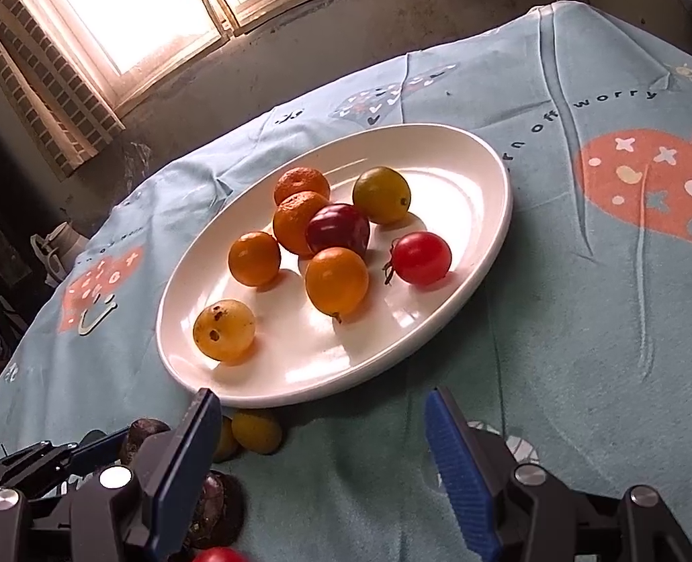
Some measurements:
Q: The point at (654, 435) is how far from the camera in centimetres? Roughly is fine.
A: 11 centimetres
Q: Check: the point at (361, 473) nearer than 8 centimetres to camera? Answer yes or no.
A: No
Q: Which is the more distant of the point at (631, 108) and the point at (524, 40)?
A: The point at (524, 40)
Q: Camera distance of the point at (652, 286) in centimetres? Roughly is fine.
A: 15 centimetres
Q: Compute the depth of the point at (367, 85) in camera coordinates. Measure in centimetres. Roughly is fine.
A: 51 centimetres
